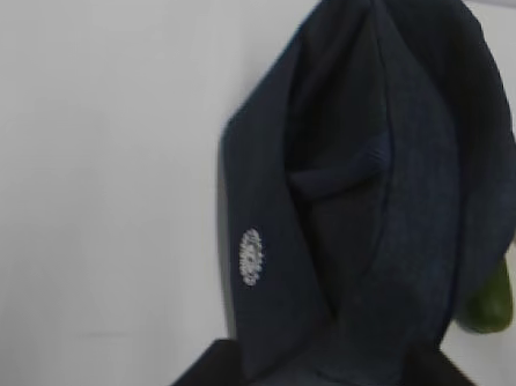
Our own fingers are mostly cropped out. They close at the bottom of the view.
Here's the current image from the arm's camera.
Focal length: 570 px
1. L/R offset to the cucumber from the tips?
Right: 12 cm.
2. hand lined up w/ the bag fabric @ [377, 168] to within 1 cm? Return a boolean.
False
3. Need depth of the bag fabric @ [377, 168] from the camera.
About 25 cm.
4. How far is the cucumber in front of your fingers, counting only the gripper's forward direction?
About 25 cm.
